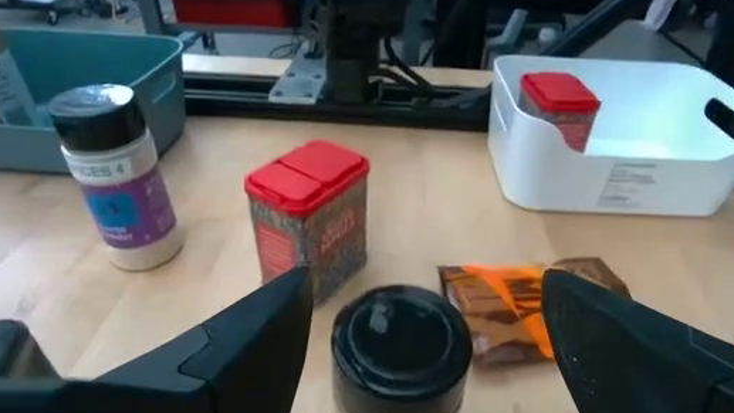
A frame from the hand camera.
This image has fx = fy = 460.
<question>Between point [304, 176] and the black-capped jar at [399, 361], which is nearer the lens?
A: the black-capped jar at [399, 361] B: point [304, 176]</question>
<answer>A</answer>
<question>Point [442, 207]: how much farther than the red tin at [307, 219]?
A: 222 millimeters B: 122 millimeters</question>
<answer>B</answer>
<question>How far do you reckon the black-capped jar at [399, 361] is from the red tin at [307, 219]?
A: 231 millimeters B: 122 millimeters</question>
<answer>B</answer>
